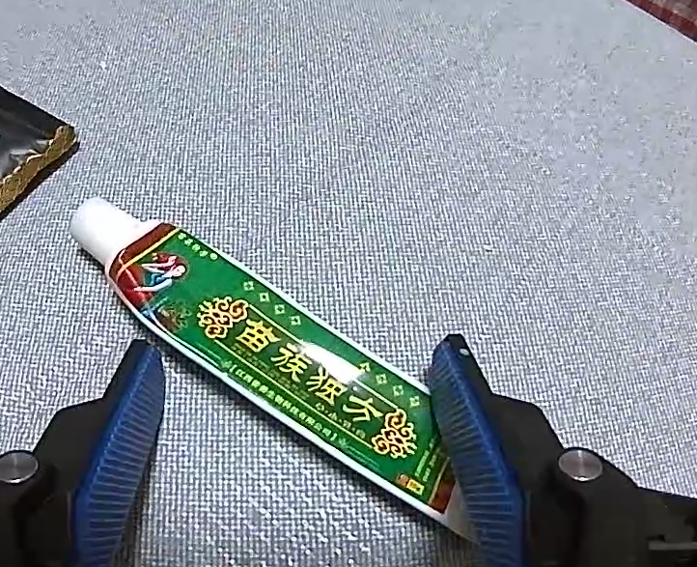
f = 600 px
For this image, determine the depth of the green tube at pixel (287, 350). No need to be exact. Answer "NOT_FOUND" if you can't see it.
13cm
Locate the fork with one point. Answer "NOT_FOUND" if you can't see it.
NOT_FOUND
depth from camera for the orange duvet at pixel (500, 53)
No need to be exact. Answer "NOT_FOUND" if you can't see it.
NOT_FOUND
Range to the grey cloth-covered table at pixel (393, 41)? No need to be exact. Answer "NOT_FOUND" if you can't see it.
19cm
